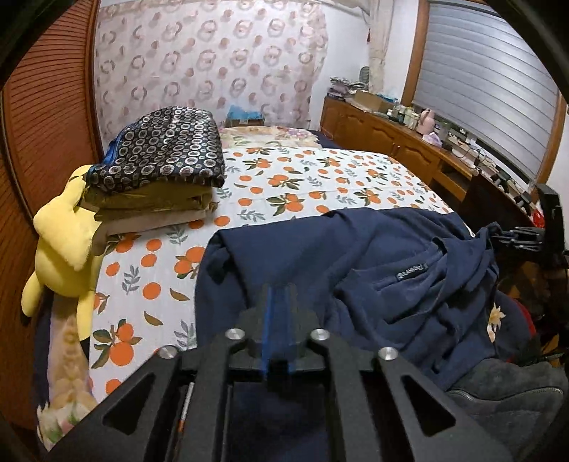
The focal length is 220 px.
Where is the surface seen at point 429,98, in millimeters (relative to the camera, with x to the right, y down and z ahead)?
(1323, -1245, 1298)

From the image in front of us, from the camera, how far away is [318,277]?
0.195m

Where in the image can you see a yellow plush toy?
(64, 249)

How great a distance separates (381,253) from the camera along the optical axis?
232 mm

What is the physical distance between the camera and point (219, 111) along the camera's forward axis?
69.79 inches

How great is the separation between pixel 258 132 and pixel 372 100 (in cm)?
109.5

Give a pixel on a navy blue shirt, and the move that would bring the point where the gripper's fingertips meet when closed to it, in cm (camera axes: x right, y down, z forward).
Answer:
(356,256), offset (8.0, -1.7, 8.7)

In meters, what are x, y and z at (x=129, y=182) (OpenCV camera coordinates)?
(-0.170, -0.064, 0.201)

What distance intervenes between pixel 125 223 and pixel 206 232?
111mm

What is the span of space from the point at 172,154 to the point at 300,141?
1199mm

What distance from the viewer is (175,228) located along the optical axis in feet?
0.839

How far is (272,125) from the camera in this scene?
202.1cm

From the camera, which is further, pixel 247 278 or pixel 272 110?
pixel 272 110

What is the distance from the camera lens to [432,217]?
0.298 metres

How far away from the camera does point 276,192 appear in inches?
13.29

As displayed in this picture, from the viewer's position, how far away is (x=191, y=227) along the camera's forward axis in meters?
0.261

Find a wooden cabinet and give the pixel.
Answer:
[391,142]

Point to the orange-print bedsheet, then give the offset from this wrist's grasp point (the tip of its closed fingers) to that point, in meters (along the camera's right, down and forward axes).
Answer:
(285, 178), offset (0.010, -0.140, 0.242)

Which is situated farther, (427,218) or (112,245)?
(427,218)

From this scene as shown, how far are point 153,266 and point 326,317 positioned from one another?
185mm

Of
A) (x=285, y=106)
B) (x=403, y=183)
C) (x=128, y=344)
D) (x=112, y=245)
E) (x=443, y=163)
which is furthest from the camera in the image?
(x=285, y=106)
